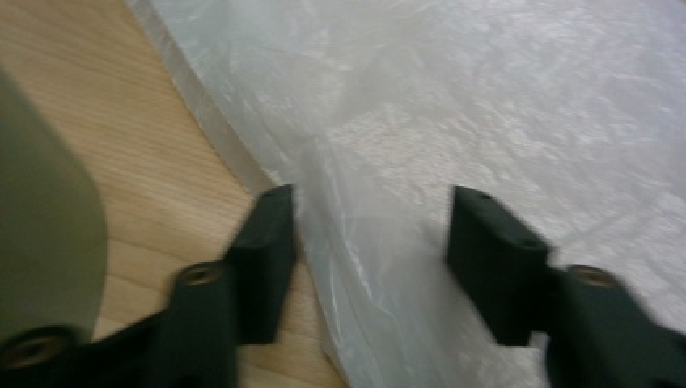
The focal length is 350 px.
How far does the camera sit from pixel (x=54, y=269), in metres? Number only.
0.083

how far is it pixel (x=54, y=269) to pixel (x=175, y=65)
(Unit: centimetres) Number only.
9.4

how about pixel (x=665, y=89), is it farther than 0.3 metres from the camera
no

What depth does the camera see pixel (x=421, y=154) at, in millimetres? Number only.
121

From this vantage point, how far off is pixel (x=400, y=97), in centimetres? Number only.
14.4

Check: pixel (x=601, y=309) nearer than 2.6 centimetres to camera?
no

